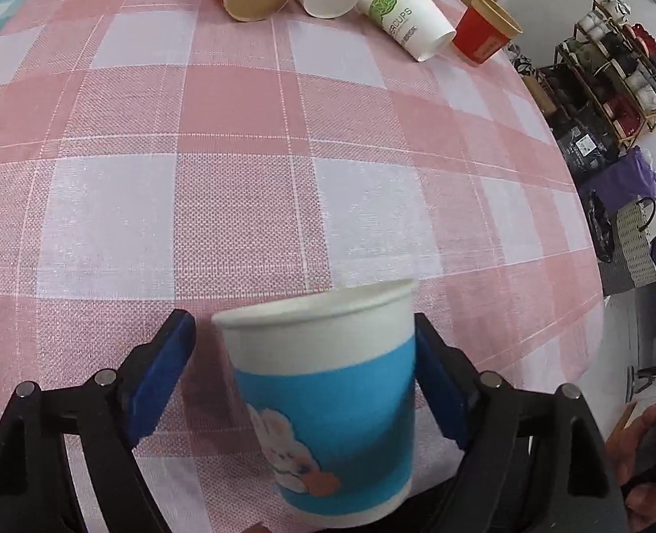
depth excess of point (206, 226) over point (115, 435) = 9.1cm
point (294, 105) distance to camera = 17.9cm
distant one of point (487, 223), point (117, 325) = point (487, 223)
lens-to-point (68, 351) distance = 10.1cm
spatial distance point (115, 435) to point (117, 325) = 8.0cm
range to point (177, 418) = 11.4cm
